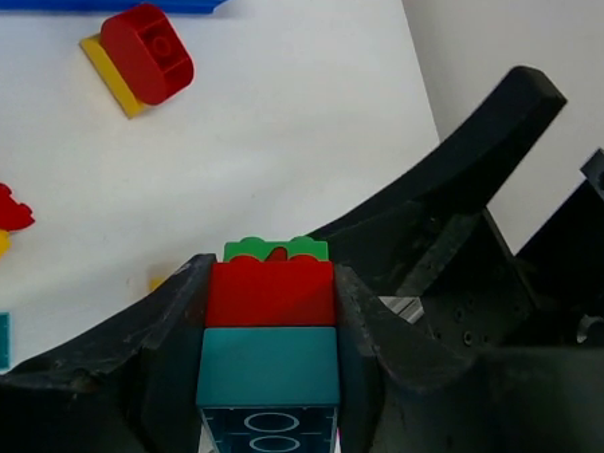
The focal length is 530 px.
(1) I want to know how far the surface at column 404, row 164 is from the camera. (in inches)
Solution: The estimated depth of the surface at column 404, row 164 from the camera is 27.3 in.
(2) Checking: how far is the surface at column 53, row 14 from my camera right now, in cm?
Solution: In this image, the depth of the surface at column 53, row 14 is roughly 35.5 cm.
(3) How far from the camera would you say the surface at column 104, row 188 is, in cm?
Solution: The surface at column 104, row 188 has a depth from the camera of 36.8 cm.
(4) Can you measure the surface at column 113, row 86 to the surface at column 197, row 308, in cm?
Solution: The estimated distance from the surface at column 197, row 308 to the surface at column 113, row 86 is 29.5 cm.
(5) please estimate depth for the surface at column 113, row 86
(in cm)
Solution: The z-distance from the camera to the surface at column 113, row 86 is 37.1 cm.
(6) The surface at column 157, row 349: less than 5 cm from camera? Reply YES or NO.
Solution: NO
